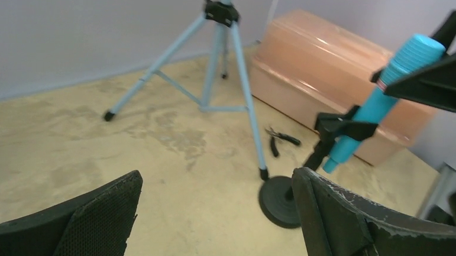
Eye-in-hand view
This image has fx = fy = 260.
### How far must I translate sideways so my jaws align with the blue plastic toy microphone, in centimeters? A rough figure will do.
right by 22 cm

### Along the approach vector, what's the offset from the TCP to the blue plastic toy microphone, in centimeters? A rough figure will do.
17 cm

